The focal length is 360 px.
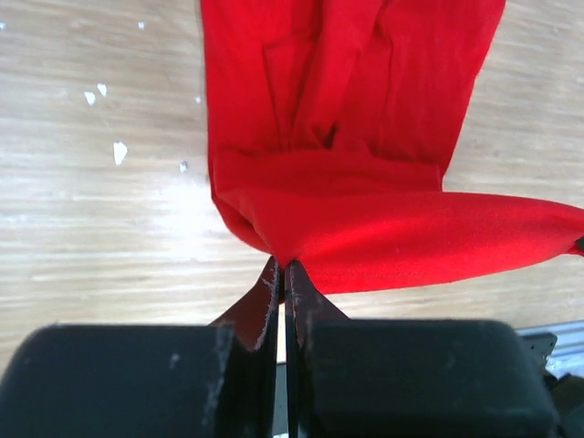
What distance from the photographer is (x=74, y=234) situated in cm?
27.7

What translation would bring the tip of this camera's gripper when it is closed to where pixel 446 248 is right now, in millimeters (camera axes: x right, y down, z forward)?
(84, -4, 38)

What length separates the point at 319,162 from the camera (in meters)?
0.29

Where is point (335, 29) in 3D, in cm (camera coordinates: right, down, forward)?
(3.1, -14.0, 26.0)

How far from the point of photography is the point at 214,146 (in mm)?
279

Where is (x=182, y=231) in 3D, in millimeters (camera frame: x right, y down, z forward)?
(-94, 9, 304)

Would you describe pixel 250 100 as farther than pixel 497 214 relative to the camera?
Yes

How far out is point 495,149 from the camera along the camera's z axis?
0.38m

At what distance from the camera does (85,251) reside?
11.20 inches

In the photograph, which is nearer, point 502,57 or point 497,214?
point 497,214

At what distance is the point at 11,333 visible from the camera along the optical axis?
11.42 inches

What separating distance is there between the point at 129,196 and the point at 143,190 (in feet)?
0.04

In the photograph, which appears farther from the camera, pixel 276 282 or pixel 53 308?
pixel 53 308

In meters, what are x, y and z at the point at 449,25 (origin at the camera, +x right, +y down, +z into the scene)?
(0.134, -0.167, 0.303)

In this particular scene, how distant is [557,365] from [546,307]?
14.2cm

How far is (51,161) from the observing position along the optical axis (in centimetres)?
25.5

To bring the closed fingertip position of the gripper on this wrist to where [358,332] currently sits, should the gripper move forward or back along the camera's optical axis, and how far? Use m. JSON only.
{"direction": "back", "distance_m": 0.116}

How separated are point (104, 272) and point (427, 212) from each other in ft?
0.84

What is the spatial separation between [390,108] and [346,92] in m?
0.05

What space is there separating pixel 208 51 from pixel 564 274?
545mm

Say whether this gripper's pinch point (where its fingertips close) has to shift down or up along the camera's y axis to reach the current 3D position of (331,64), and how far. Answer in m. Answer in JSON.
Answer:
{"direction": "up", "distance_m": 0.136}

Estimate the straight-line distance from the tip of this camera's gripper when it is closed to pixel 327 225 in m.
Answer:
0.03

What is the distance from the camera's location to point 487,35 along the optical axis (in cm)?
31.3

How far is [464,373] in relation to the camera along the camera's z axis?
0.103 feet

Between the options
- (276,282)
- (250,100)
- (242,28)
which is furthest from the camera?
(250,100)

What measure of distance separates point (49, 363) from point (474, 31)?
0.38 meters

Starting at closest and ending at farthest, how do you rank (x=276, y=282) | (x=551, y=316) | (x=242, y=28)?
(x=276, y=282)
(x=242, y=28)
(x=551, y=316)
